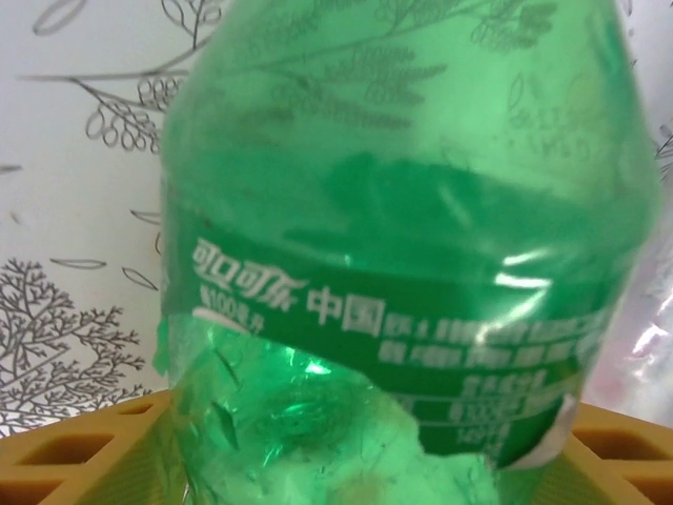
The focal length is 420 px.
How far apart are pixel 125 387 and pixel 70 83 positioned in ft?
0.223

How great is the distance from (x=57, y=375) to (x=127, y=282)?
0.096 feet

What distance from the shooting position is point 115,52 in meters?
0.071

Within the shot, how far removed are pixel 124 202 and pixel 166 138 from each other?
0.61 inches

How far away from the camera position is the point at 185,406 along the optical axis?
0.242 ft

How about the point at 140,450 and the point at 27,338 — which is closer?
the point at 140,450

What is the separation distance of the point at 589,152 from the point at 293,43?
7.7 cm

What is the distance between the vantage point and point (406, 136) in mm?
89

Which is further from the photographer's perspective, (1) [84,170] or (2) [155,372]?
(2) [155,372]

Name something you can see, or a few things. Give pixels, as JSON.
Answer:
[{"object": "green bottle", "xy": [400, 242]}]

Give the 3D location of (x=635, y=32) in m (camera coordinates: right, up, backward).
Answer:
(0.068, 0.049, -0.091)

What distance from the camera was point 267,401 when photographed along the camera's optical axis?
0.217 ft

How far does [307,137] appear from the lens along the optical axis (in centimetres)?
8.4

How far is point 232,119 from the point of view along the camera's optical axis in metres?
0.080

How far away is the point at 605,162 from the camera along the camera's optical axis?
10.5 centimetres

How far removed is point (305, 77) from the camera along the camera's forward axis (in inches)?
3.17

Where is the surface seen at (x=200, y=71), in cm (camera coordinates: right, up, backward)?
(-2.4, 3.3, -7.6)
